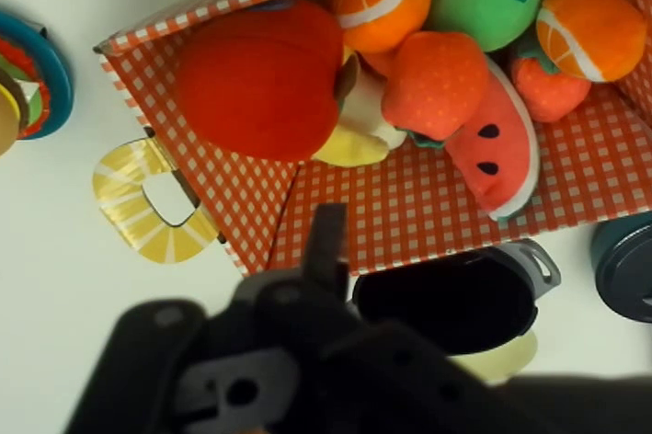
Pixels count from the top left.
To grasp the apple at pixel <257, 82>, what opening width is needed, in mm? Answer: 73
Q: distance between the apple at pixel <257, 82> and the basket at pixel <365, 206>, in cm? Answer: 16.6
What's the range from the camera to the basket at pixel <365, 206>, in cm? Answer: 43.3
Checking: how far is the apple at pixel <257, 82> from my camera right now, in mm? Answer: 286
